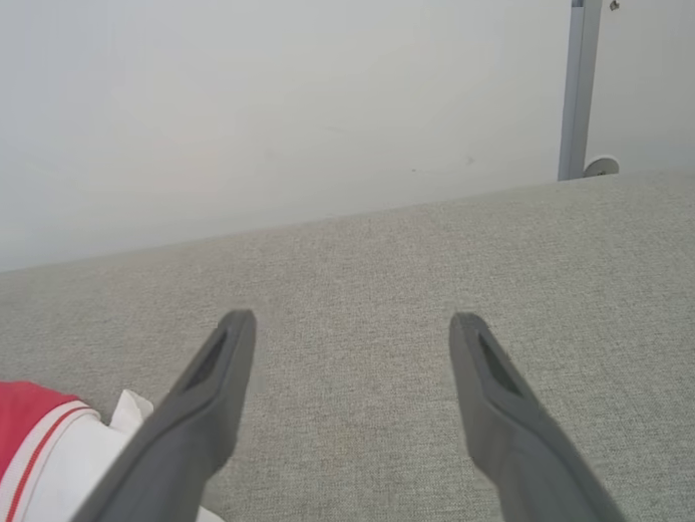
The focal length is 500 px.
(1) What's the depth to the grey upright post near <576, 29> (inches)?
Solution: Approx. 19.6 in
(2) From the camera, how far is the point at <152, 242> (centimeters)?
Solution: Approx. 60.3 cm
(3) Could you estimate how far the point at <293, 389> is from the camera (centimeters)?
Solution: Approx. 27.1 cm
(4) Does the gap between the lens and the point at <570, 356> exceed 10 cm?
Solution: Yes
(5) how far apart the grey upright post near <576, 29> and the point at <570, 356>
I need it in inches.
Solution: Approx. 15.5 in
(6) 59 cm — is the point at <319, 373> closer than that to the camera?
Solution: Yes
